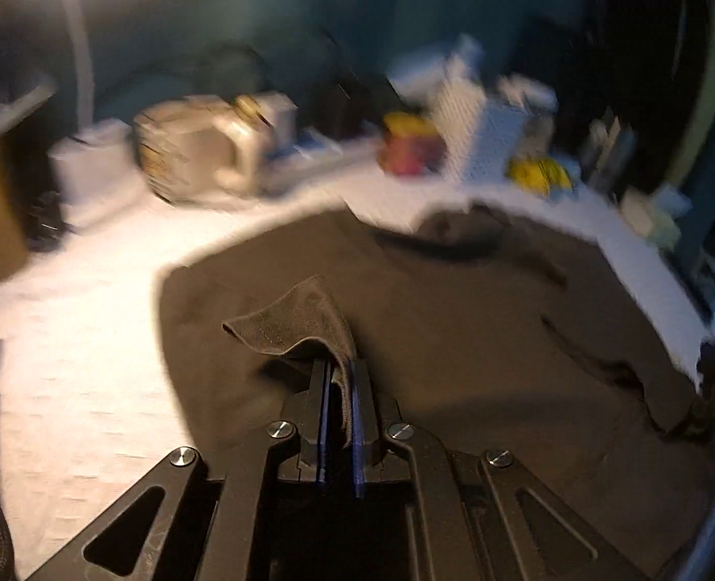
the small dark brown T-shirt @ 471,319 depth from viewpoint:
8.2 inches.
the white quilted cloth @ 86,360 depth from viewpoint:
5.4 inches.
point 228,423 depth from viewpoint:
5.1 inches.
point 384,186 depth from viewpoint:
12.4 inches.
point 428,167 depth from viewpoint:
13.2 inches.
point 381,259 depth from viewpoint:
9.0 inches.
